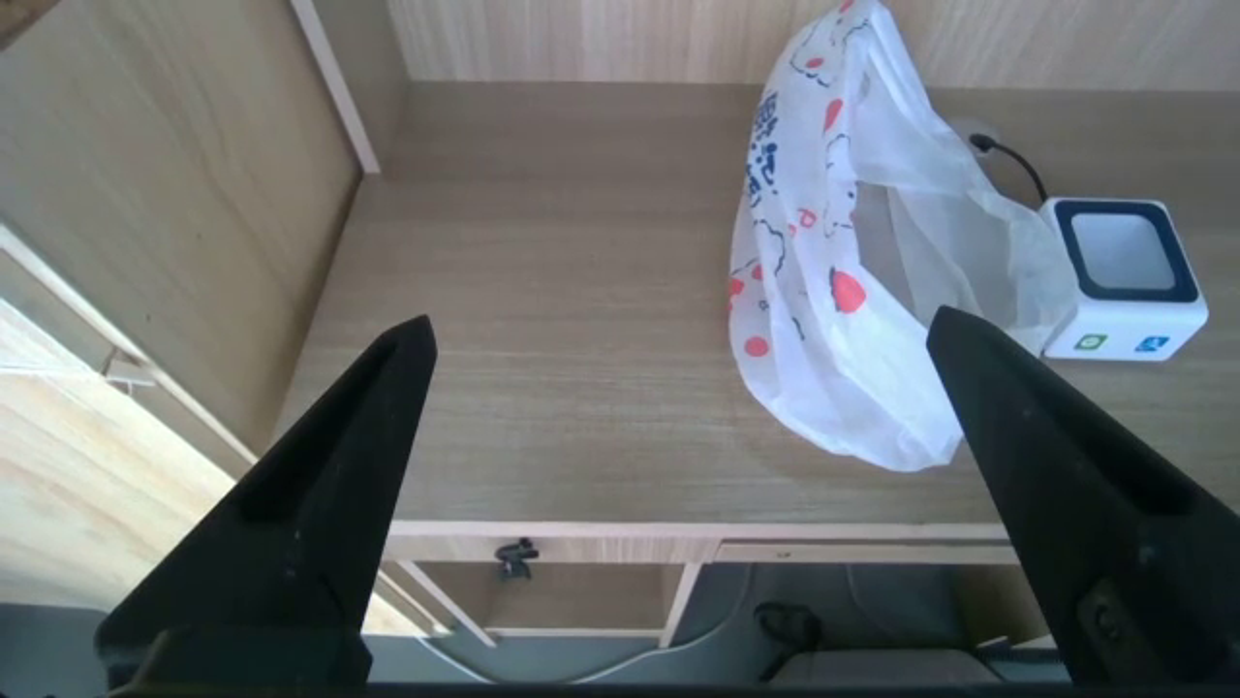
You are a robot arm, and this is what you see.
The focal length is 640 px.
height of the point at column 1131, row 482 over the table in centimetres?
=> 32.4 centimeters
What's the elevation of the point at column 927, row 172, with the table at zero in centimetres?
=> 3.9 centimeters
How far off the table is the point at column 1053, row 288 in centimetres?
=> 6.0 centimeters
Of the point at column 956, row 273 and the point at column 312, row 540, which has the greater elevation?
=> the point at column 312, row 540
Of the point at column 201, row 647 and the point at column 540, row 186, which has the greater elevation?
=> the point at column 201, row 647
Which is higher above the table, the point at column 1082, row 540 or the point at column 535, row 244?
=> the point at column 1082, row 540
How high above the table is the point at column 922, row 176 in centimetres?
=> 3.6 centimeters
